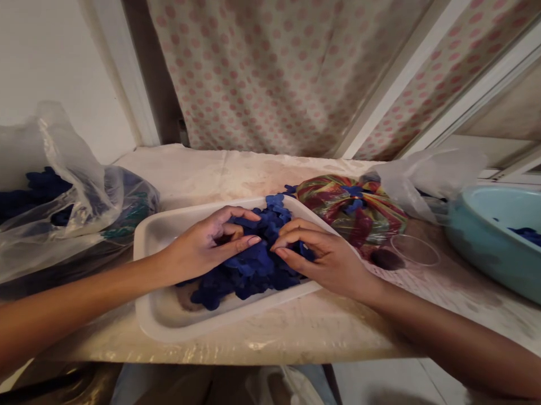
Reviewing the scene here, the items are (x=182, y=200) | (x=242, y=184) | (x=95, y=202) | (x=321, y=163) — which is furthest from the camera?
(x=321, y=163)

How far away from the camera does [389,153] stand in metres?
0.980

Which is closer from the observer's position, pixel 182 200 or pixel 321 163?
pixel 182 200

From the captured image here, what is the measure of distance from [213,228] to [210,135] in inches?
28.99

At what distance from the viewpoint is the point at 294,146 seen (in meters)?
0.883

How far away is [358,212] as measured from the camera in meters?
0.351

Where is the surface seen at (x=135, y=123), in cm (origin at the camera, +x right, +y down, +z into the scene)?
(-47.1, -37.1, 54.4)

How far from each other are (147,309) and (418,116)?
112.7cm

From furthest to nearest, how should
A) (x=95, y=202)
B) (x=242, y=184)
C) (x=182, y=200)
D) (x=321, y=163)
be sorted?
1. (x=321, y=163)
2. (x=242, y=184)
3. (x=182, y=200)
4. (x=95, y=202)

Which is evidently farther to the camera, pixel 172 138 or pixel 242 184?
pixel 172 138

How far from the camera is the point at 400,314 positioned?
198 mm

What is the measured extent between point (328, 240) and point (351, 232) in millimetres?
195

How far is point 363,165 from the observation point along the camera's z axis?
0.754 m

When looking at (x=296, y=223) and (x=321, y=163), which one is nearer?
(x=296, y=223)

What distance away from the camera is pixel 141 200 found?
0.250 m

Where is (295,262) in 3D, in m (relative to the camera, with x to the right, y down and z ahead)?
(0.023, 0.078, 0.178)

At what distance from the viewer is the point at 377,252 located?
1.155ft

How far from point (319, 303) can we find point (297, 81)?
811 mm

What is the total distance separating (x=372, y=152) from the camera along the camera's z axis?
941 mm

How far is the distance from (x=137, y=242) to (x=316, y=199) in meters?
0.315

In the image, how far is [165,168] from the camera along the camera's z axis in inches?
19.15

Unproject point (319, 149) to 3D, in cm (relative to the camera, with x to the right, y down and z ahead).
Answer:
(22.3, -33.6, 90.2)

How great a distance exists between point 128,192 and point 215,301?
26.0cm
